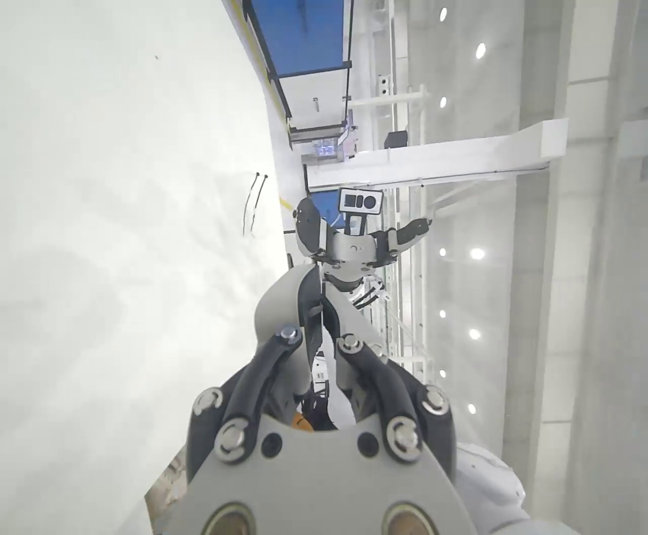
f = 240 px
more distant of the spot at 565,291 / the spot at 306,209:
the spot at 565,291
the spot at 189,220 camera range:
0.27 meters
distance the spot at 189,220 to the spot at 564,282:
2.95 meters
range delta the spot at 564,282 minus the spot at 201,459:
1.96 meters
